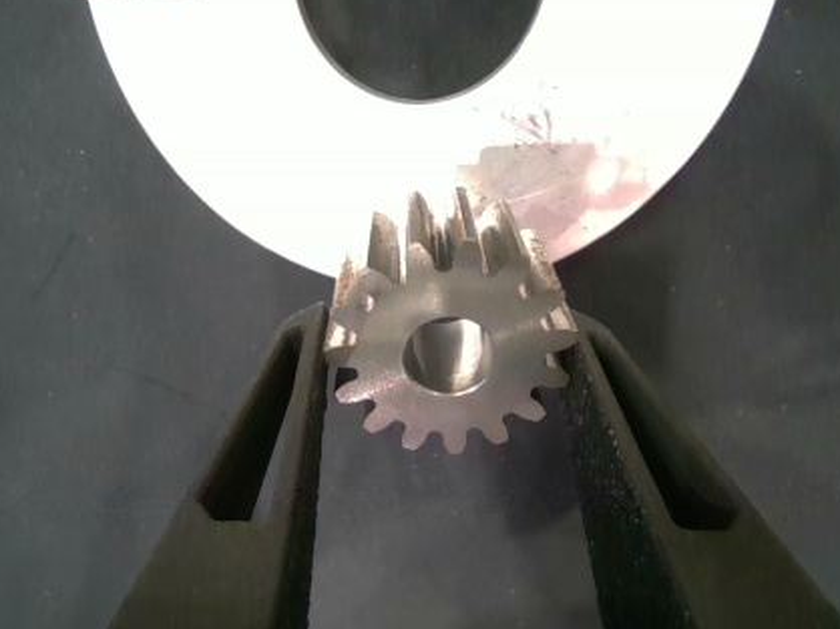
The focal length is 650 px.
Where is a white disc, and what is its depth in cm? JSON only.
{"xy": [571, 135], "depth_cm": 14.0}
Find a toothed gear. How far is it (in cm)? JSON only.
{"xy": [447, 368], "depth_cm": 11.8}
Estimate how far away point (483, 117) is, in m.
0.139
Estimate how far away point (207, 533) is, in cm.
7.4
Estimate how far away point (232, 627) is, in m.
0.066
